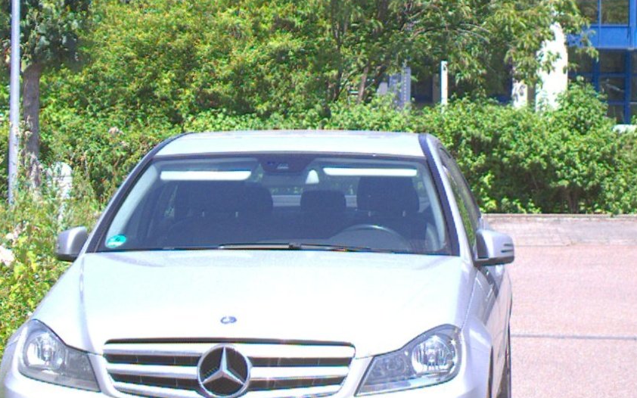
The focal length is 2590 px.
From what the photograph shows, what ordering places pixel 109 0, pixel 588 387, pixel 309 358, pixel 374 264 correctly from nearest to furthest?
pixel 309 358 → pixel 374 264 → pixel 588 387 → pixel 109 0

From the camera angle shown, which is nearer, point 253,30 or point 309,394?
point 309,394

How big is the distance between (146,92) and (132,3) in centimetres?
195

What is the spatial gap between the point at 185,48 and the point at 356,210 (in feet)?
76.4

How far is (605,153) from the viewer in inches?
1322

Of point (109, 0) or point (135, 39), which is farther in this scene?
point (135, 39)

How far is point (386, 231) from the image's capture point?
36.7 feet

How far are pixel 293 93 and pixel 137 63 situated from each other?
94.3 inches

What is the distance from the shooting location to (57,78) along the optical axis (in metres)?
31.3

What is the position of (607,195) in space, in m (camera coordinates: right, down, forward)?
(3.79, -0.05, 34.20)

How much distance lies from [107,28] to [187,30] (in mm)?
4043

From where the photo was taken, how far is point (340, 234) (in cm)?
1192

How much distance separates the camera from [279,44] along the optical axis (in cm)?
3482

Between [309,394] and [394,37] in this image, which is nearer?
[309,394]

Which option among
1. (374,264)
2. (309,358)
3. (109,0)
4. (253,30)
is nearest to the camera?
(309,358)

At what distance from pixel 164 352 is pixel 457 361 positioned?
103 cm

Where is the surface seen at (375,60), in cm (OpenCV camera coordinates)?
(76, -183, 3458)

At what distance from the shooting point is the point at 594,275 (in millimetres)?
24492

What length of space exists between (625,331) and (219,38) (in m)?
17.0

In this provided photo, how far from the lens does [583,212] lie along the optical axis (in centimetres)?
3388

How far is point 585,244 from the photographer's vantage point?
2869cm

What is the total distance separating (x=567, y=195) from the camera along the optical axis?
1335 inches

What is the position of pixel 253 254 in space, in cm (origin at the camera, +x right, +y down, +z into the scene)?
(-25, 21, 999)
